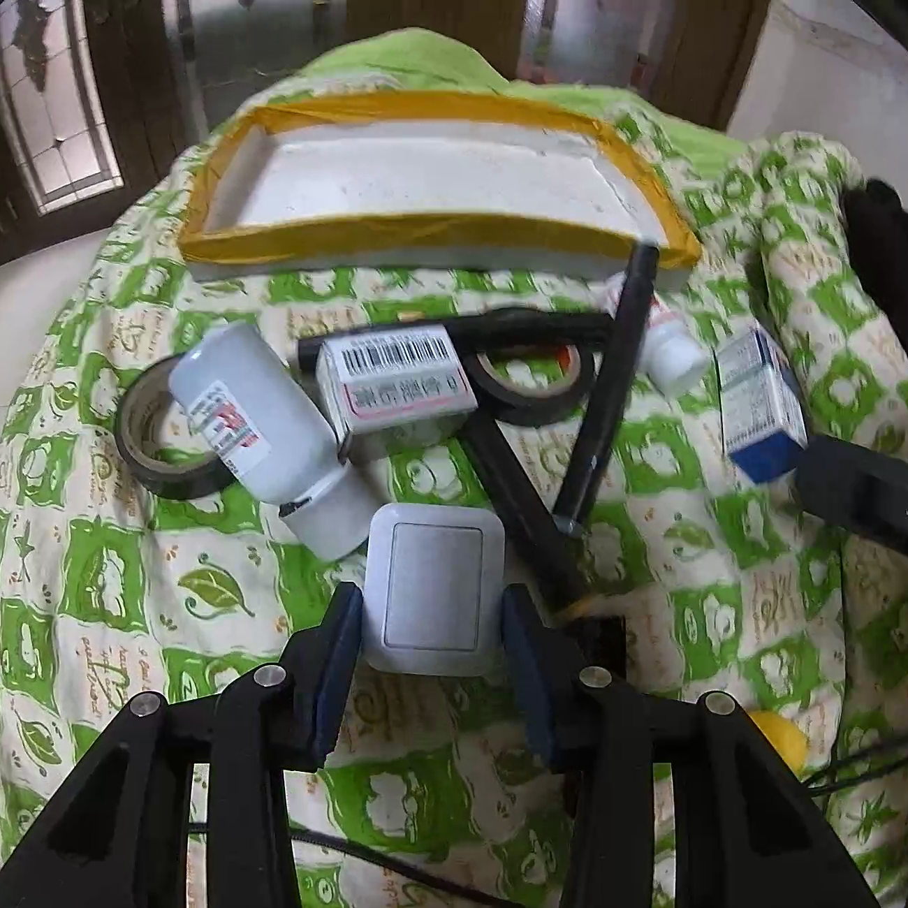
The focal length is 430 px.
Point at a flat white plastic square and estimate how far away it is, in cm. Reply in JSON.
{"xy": [433, 590], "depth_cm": 11.3}
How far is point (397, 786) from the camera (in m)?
0.11
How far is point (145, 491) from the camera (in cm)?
13.8
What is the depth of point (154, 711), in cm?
6.1
